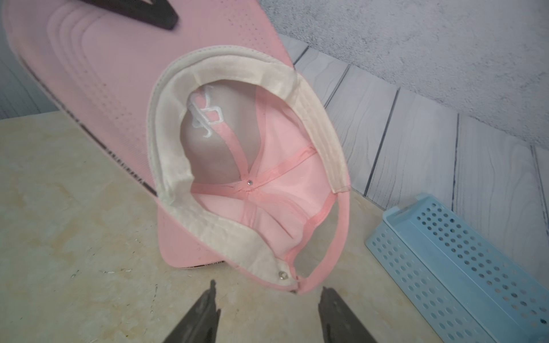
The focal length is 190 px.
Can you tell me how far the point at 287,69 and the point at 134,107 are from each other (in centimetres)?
13.8

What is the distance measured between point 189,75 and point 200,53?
0.068 ft

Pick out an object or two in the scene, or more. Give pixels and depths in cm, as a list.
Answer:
- white sweatband [178, 166]: 14.2 cm

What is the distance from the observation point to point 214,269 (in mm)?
305

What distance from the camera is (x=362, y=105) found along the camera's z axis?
1.555 feet

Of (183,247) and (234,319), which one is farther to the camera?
(183,247)

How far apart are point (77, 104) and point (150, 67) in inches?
2.16

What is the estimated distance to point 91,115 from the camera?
0.123 metres

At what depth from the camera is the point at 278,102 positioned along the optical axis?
0.702 ft

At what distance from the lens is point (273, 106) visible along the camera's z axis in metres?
0.218

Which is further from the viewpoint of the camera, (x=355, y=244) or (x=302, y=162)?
(x=355, y=244)

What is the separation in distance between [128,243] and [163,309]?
117 mm

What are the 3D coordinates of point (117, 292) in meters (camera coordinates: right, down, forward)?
(-0.208, 0.139, 0.260)

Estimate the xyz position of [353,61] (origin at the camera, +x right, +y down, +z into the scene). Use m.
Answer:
(0.199, -0.272, 0.463)

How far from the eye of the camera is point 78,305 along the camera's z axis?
0.797 feet

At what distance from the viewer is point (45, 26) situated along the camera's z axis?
11.9cm

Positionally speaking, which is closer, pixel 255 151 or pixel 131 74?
pixel 131 74

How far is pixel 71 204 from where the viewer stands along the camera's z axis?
0.325 m
